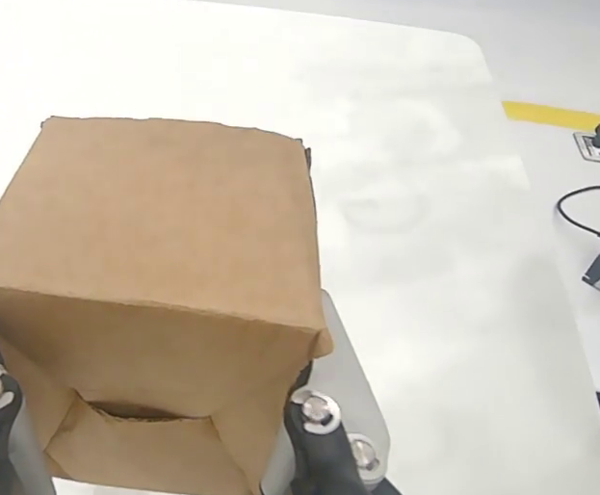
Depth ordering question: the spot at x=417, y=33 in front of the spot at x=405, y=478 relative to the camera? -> no
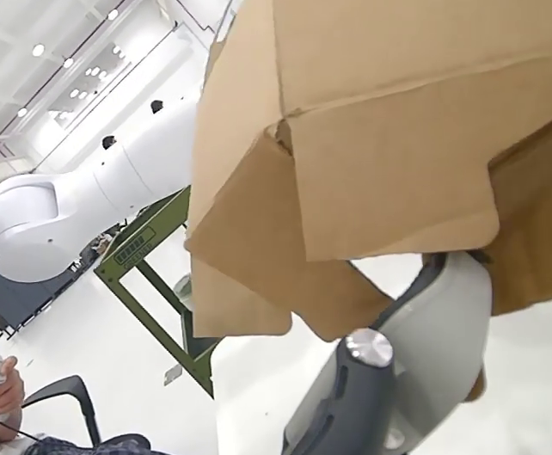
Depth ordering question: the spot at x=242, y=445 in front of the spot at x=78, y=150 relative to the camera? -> yes
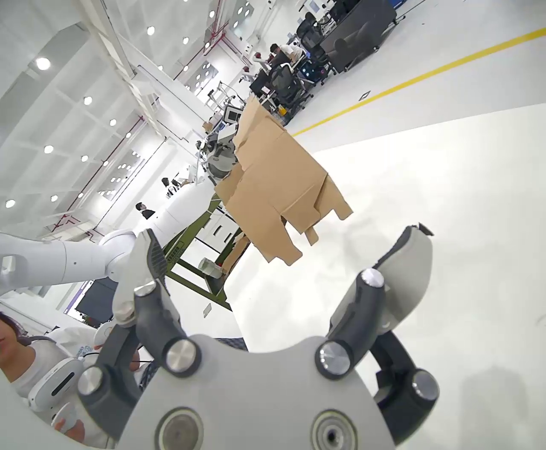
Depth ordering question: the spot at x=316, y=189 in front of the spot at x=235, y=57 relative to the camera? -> yes
